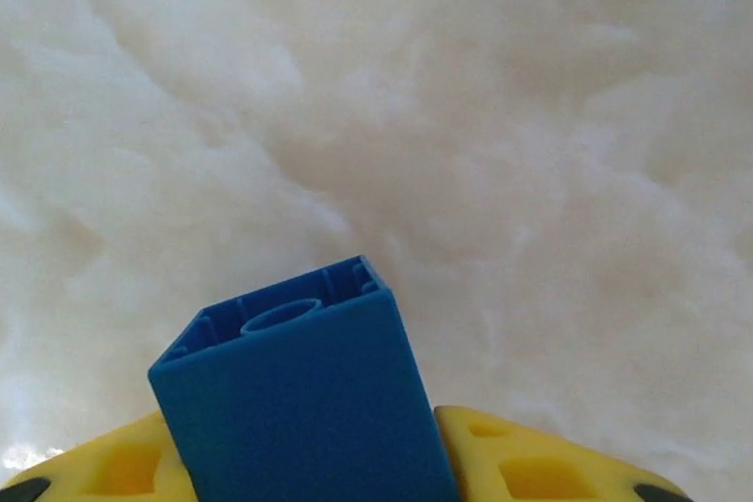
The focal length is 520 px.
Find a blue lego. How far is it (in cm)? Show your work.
Location: (290, 394)
Edge pixels: (190, 477), (426, 398)
Span in pixels = sqrt((426 - 190)^2 + (477 - 398)^2) = 249 px
Actual span: about 3.2 cm
Depth = focal length * actual span / span in pixels = 520 * 3.2 / 249 = 6.7 cm
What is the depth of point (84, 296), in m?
0.111
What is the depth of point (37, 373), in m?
0.110
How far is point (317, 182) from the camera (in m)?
0.118
